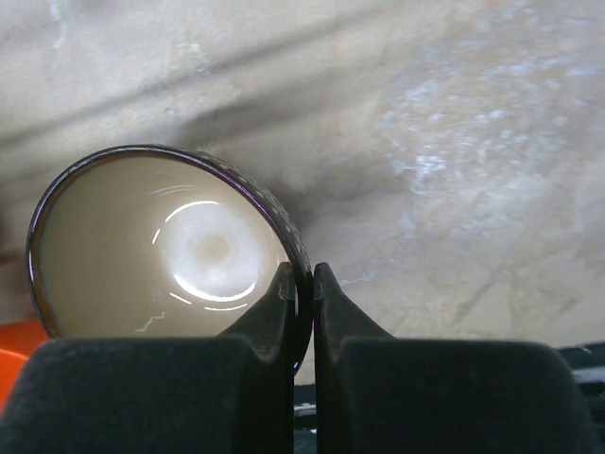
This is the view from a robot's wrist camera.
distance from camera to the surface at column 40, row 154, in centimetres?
18.3 cm

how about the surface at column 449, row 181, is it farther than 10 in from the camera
no

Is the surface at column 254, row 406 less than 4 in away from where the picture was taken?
yes

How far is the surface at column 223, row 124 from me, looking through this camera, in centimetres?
16.8 cm

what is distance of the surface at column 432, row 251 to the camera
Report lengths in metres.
0.188 m

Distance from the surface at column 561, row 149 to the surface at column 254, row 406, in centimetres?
17.3 cm

